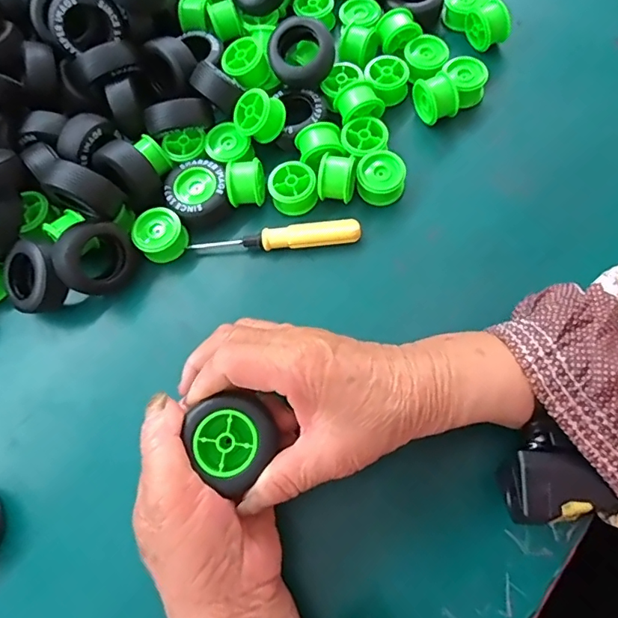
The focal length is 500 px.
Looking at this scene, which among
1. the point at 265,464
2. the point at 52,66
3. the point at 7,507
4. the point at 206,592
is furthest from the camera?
the point at 52,66

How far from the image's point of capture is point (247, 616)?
0.775 feet

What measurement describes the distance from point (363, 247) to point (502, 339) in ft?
0.407

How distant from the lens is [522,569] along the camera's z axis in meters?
0.272

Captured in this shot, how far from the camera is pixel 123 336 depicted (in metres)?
0.346

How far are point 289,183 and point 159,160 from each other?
0.320 ft

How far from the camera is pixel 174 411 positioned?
252 millimetres

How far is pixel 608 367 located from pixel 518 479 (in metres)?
0.069

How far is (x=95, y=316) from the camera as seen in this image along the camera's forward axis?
355 millimetres

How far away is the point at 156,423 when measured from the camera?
247 millimetres

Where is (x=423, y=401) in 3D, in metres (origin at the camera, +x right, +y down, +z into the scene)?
(0.055, 0.044, 0.244)

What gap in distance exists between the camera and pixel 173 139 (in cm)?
37.0

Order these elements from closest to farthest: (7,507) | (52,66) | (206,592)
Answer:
(206,592) < (7,507) < (52,66)

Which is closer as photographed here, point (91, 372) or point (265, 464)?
point (265, 464)

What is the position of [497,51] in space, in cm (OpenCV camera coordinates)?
(15.6, -21.3, 39.0)

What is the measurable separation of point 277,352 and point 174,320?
12.6cm

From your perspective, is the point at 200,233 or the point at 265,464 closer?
the point at 265,464

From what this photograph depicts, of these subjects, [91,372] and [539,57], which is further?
[539,57]

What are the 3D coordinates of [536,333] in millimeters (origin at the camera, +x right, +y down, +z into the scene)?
(117, 12, 254)

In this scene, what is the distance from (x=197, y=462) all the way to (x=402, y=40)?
0.336m

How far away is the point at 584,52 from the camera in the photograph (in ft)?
1.252

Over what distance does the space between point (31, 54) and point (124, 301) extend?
19.6 centimetres

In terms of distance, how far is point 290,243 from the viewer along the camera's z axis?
343 millimetres
